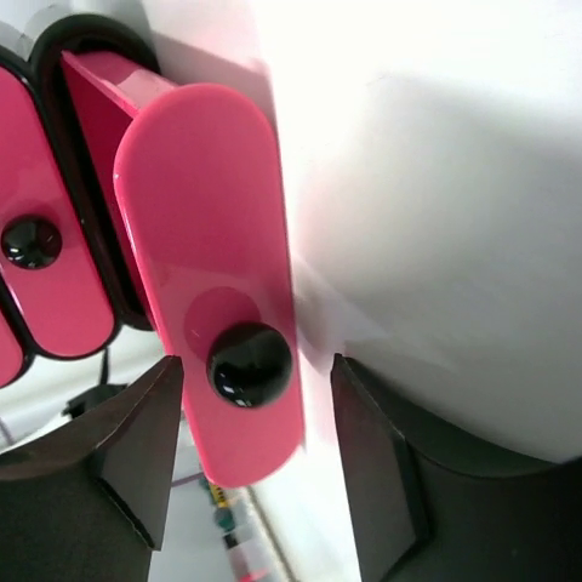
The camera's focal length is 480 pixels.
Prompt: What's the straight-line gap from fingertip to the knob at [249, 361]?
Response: I estimate 3 millimetres.

